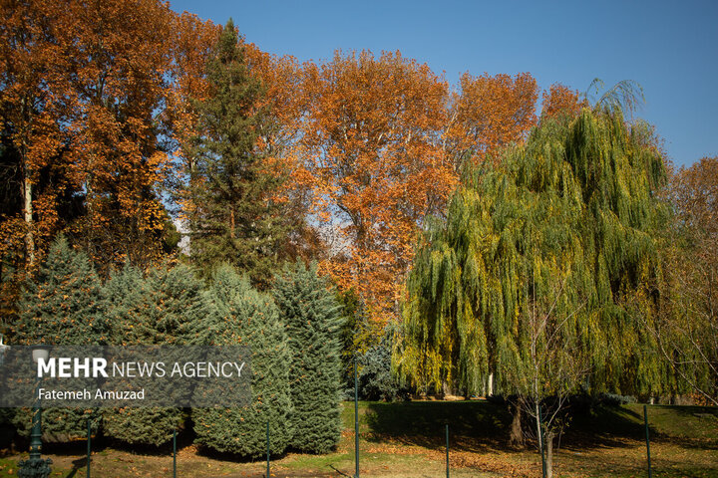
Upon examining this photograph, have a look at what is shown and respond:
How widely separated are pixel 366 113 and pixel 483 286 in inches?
677

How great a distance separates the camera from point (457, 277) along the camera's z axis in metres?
16.6

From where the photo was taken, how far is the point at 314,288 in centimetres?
1814

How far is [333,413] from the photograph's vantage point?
17281 millimetres

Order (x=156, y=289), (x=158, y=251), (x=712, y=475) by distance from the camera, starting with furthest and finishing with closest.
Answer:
(x=158, y=251) > (x=156, y=289) > (x=712, y=475)

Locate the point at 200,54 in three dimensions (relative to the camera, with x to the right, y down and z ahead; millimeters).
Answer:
(-10385, -12154, 33719)

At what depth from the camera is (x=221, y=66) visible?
1133 inches

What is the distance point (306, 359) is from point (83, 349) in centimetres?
680

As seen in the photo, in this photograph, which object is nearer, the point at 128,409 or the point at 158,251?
the point at 128,409

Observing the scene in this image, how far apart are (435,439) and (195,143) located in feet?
66.1

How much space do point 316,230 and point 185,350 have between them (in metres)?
21.8

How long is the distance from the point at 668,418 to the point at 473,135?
20368 mm

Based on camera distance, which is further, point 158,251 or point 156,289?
point 158,251

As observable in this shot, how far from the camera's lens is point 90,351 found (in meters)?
15.2

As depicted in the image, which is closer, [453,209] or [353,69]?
[453,209]

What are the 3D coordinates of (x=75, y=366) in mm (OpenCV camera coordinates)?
(-8102, 3660, 14656)

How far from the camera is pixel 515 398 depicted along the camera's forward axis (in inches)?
775

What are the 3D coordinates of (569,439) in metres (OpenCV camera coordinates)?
(7.98, 7.60, 19.42)

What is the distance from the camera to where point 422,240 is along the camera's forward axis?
61.1 feet

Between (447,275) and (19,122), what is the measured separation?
20007mm

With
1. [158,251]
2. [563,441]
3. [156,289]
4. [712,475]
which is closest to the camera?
[712,475]

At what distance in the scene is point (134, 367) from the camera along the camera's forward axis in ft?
49.1

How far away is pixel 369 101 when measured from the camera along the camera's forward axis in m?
30.7
